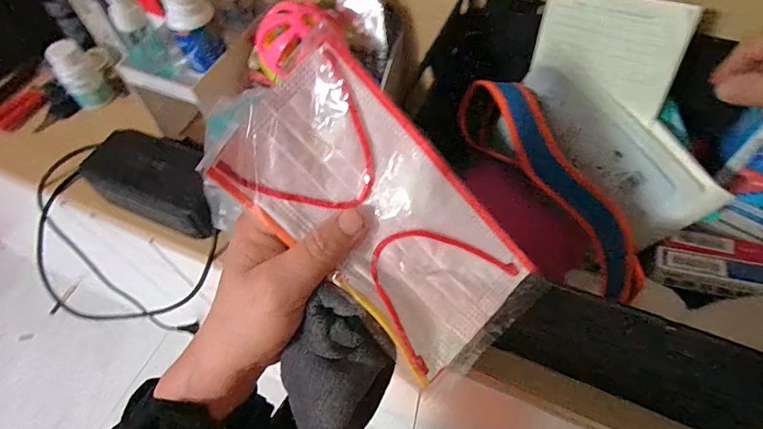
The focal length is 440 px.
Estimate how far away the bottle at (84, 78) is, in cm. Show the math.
Opposite edges: (58, 40), (107, 104)
True size: about 11.5 cm
Size in pixels = sqrt((107 - 58)^2 + (104 - 40)^2) = 81 px
Distance = focal length * true size / size in pixels = 440 * 11.5 / 81 = 62.5 cm
